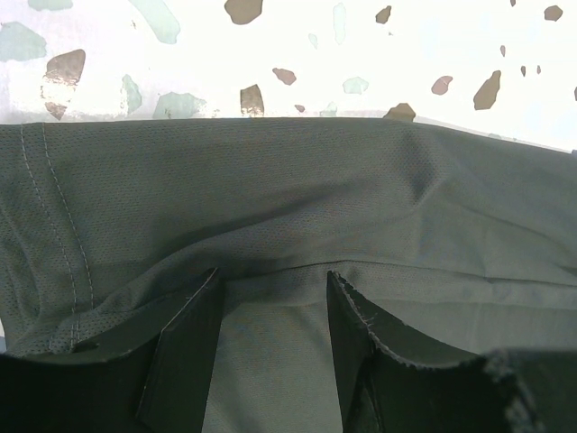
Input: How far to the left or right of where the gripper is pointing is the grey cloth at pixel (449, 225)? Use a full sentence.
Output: Measured left/right from the fingertips, the grey cloth sits 9.6 centimetres to the right.
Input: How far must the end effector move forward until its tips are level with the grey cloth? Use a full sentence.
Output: In the gripper's forward direction, the gap from the tips to the grey cloth measures 4.7 centimetres.
